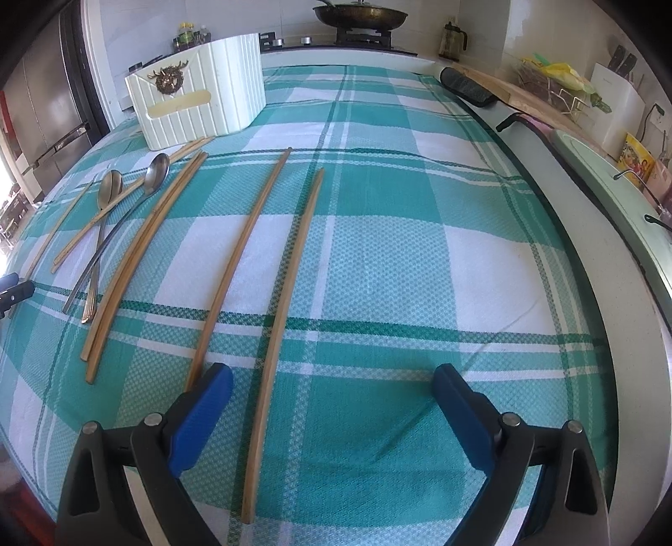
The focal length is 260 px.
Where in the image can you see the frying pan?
(360,16)

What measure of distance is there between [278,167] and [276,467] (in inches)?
8.13

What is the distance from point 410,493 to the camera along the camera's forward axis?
0.08m

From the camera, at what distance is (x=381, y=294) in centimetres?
13.5

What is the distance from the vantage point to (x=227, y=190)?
18.6cm

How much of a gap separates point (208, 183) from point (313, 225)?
0.374ft

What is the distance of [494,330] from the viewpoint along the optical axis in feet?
0.40

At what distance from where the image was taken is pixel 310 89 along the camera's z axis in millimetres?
347

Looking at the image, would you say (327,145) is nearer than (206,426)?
No

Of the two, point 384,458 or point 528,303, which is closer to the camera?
point 384,458

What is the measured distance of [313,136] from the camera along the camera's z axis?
0.763 ft

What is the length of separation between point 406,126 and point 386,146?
0.237 feet

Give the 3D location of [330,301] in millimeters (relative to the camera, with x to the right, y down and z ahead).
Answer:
(-1, 6, 132)

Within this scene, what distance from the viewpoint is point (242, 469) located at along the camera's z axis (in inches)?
3.44

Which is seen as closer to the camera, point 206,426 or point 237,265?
point 206,426

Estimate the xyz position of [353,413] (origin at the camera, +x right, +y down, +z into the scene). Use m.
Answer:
(0.009, 0.053, 0.103)

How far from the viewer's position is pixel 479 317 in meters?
0.13

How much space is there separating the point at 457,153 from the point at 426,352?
22.0 centimetres
